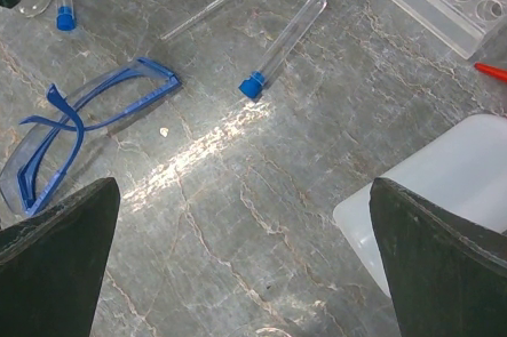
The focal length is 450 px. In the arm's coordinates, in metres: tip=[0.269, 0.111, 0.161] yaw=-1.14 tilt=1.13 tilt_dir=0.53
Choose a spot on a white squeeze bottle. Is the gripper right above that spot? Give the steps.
White squeeze bottle: pixel (485, 170)
Spot straight below the gripper: (295, 220)
Offset right in the picture: about 0.104 m
Offset up in the picture: about 0.018 m
Picture right, in the arm's axes = (cos(yaw), sin(yaw)) = (cos(-1.14), sin(-1.14)) = (0.418, -0.909)
Picture up, in the arm's axes = (-sin(yaw), cos(yaw)) = (0.909, 0.418)
Move = offset right * picture right + offset up * picture up = 0.104 * (0.418, -0.909) + 0.018 * (0.909, 0.418) = (0.060, -0.087) m
New position = tip + move = (0.269, 0.111) + (0.060, -0.087) = (0.329, 0.024) m
Distance to move = sqrt(0.060^2 + (-0.087)^2) = 0.106 m
Lined up (within 0.02 m)? 0.106 >= 0.02, so no
